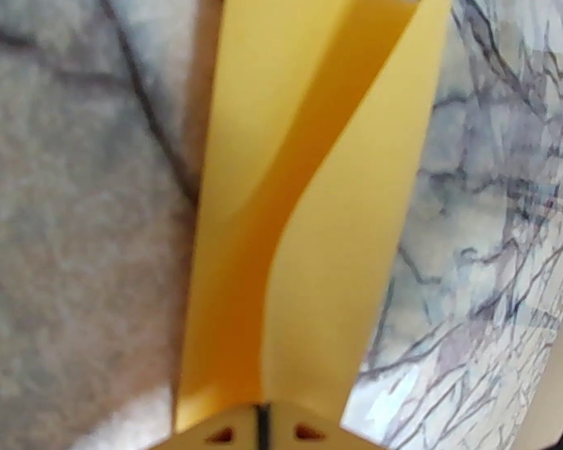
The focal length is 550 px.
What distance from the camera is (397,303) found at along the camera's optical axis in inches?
6.91

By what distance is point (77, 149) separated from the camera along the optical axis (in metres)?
0.075

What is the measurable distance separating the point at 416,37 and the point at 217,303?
0.070 m

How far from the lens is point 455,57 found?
6.41 inches

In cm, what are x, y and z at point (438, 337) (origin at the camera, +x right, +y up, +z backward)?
(6.6, -4.8, -22.0)

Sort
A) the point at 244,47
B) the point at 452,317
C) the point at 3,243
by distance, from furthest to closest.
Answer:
1. the point at 452,317
2. the point at 244,47
3. the point at 3,243

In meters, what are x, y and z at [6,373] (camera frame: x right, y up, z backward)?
(-0.042, -0.024, -0.074)

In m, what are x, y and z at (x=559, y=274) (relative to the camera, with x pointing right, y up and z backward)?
(0.263, -0.054, -0.468)

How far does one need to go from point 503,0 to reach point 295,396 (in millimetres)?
170

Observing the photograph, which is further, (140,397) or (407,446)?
(407,446)

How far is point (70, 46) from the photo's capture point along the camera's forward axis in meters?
0.069

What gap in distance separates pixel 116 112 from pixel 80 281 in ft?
0.089

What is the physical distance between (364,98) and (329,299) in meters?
0.040

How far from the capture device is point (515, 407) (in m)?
0.508

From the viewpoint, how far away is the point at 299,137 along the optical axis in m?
0.103

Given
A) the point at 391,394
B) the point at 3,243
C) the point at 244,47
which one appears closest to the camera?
the point at 3,243

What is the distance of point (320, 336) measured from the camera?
0.104 meters

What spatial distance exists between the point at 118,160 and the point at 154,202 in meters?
0.011

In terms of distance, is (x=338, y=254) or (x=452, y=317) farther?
(x=452, y=317)

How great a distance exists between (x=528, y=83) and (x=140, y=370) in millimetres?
223

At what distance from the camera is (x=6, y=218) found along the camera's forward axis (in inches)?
2.71

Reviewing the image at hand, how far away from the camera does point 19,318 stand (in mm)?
74

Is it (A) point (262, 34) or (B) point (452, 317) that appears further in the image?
(B) point (452, 317)
